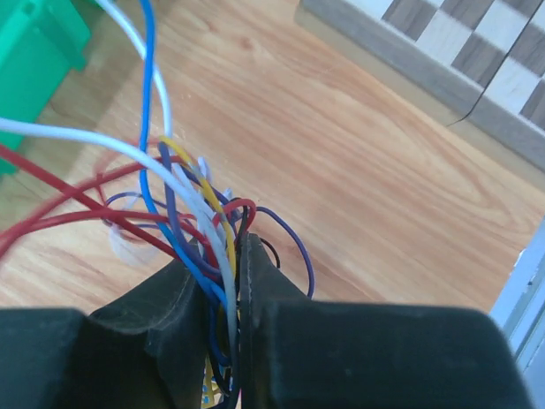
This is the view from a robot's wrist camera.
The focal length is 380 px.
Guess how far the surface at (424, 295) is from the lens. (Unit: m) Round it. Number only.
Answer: 0.29
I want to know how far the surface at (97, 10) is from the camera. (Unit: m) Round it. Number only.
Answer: 0.27
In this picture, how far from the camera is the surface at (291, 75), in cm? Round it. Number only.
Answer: 29
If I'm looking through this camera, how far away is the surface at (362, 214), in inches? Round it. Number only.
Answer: 11
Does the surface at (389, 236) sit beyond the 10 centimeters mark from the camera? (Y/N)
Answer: Y
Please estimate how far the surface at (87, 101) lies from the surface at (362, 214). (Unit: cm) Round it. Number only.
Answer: 22
